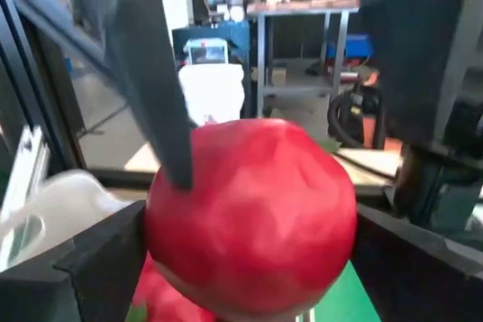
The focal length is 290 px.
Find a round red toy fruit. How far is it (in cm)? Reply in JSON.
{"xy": [250, 234], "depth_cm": 7.3}
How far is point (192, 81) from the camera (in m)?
1.995
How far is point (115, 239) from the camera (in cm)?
7.6
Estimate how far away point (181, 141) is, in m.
0.063
